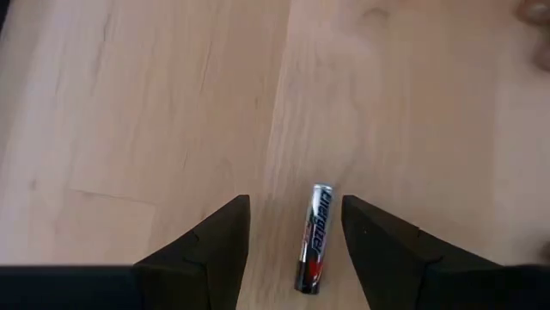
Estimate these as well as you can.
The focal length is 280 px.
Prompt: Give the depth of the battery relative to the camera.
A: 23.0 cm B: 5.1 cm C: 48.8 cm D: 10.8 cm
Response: D

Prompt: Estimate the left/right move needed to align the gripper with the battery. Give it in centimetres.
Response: Right: 0.6 cm.

